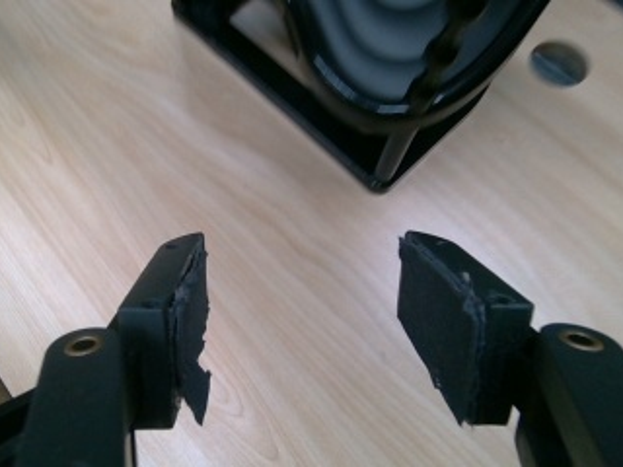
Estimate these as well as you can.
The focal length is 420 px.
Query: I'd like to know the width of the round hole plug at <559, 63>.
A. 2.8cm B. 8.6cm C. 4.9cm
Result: C. 4.9cm
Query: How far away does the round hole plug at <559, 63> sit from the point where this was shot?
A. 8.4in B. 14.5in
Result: B. 14.5in
